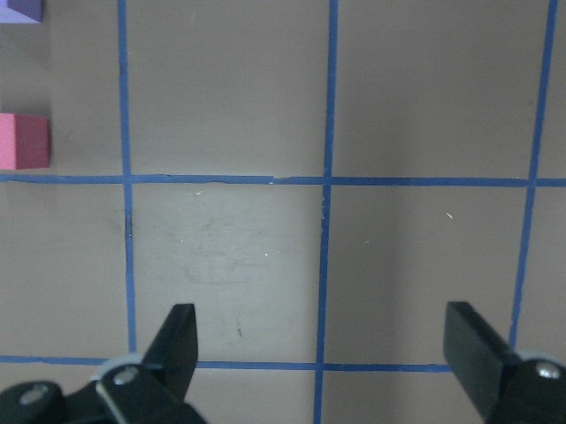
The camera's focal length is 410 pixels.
Q: Distance between the surface at (464, 403) and the surface at (394, 187) please
I need it in inches.
A: Approx. 11.7 inches.
Q: Distance between the surface at (400, 185) and the surface at (137, 191) please
I need it in inches.
A: Approx. 12.4 inches.
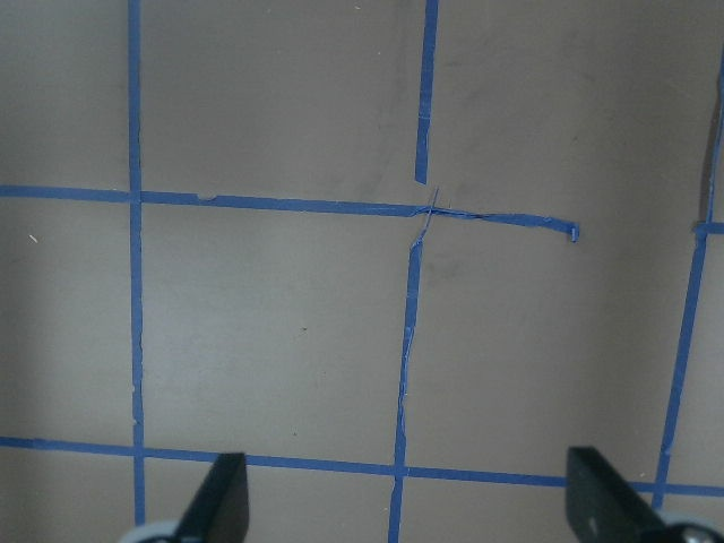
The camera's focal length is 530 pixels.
Q: Distance between the surface at (350, 434) and the surface at (540, 183) please
I need it in inches.
A: Approx. 11.0 inches.
Q: Distance between the surface at (501, 188) and the surface at (106, 287) please
I need it in inches.
A: Approx. 14.0 inches.
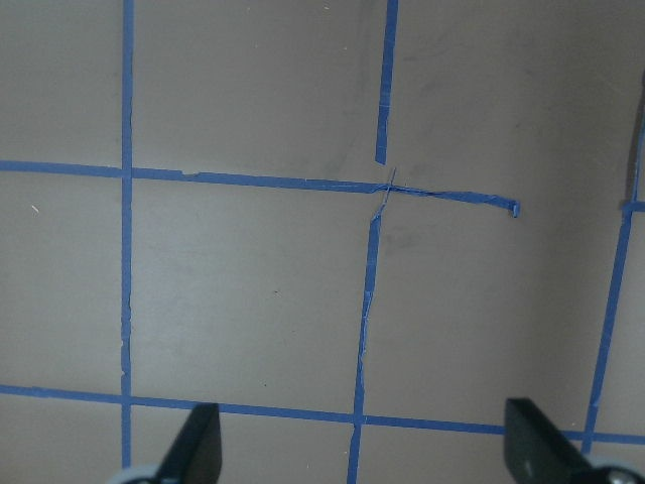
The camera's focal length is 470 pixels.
Q: Distance between the surface at (1, 202) and the surface at (114, 194) please
I need it in inches.
A: Approx. 4.6 inches.
Q: Distance between the surface at (545, 128) and the surface at (360, 56) please
I need it in inches.
A: Approx. 7.2 inches.
